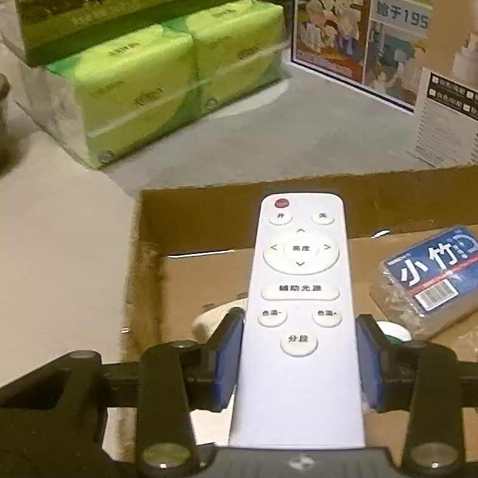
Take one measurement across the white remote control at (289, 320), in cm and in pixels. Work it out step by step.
True size ≈ 3.5 cm
Endpoints: (245, 320), (354, 320)
Apparent size = 354 - 245 = 109 px
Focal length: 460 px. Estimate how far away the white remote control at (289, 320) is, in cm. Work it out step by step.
Distance from the camera = focal length × true size / apparent size = 460 × 3.5 / 109 = 14.8 cm
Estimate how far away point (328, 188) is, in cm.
30.0
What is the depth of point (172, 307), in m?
0.283
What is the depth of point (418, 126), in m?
0.409
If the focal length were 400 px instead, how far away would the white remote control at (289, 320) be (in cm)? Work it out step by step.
Distance from the camera = focal length × true size / apparent size = 400 × 3.5 / 109 = 12.8 cm
